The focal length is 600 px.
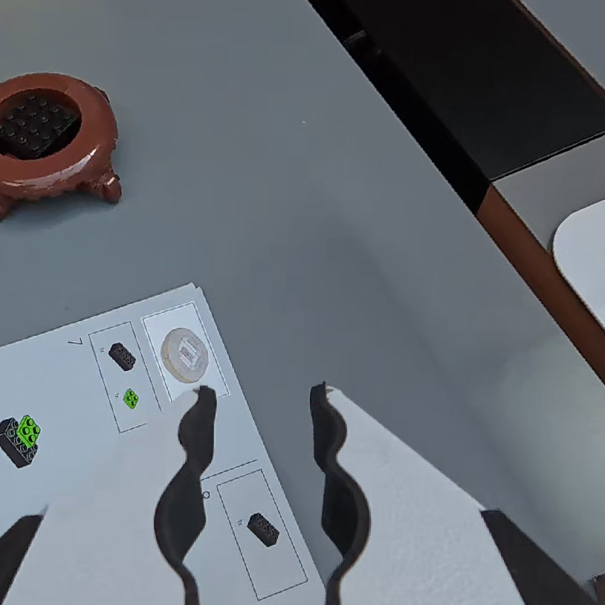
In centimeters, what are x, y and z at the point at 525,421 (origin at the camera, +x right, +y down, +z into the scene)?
(10.0, 5.7, 27.2)

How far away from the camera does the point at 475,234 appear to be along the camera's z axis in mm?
330

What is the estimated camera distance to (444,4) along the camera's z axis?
1.402 ft

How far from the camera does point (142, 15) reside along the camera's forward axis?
0.414 meters

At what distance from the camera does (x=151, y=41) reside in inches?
15.81

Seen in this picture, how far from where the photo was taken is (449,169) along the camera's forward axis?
37.7cm

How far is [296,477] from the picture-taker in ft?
0.821

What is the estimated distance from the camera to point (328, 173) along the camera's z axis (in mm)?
349

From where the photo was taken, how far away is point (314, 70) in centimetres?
39.2

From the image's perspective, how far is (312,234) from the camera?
0.326 meters
